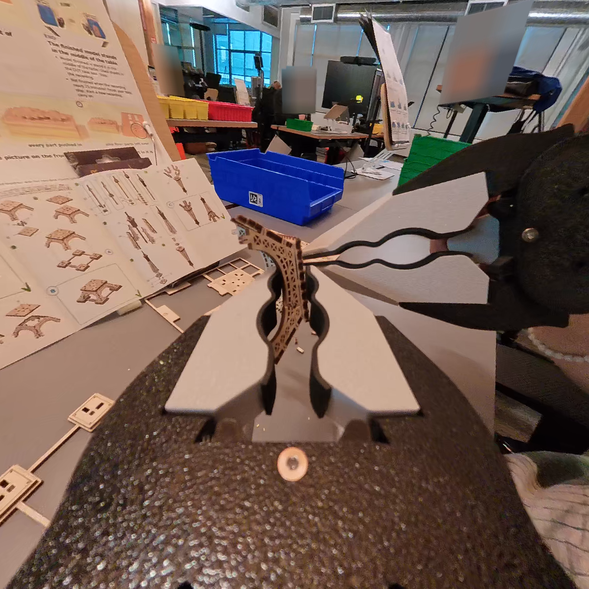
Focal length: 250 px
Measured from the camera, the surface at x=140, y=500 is 45 mm away.
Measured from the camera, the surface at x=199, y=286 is 360 mm away.
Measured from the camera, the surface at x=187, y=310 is 316 mm away.
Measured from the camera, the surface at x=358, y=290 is 146 mm away.
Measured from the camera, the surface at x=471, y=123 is 2278 mm away.
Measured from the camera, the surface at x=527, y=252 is 112 mm away.
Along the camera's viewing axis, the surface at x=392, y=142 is 1025 mm out.
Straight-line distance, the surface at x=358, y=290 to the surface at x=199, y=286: 277 mm.
